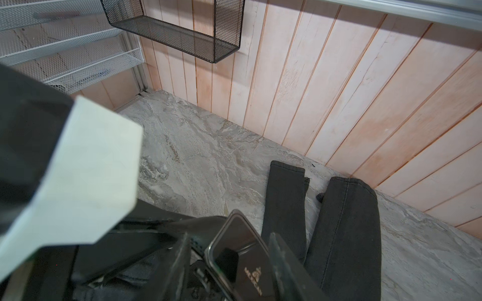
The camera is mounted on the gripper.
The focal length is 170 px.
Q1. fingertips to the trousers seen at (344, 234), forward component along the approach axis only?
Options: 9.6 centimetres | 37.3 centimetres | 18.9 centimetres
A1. 18.9 centimetres

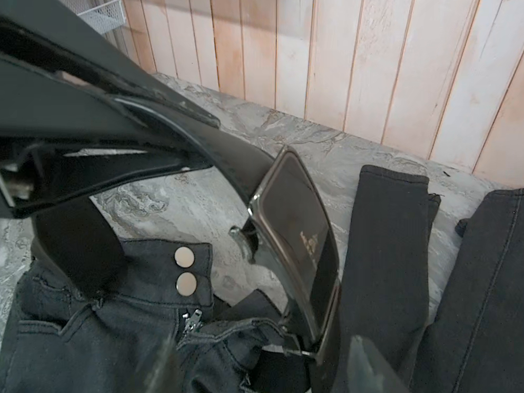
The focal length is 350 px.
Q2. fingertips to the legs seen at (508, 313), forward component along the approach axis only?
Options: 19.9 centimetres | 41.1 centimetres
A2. 19.9 centimetres

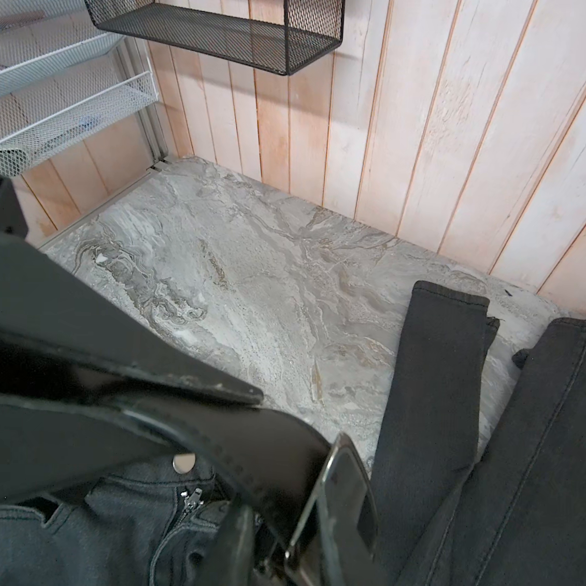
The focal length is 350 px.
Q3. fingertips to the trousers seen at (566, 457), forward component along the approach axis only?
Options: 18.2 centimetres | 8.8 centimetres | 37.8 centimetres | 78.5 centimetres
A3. 18.2 centimetres

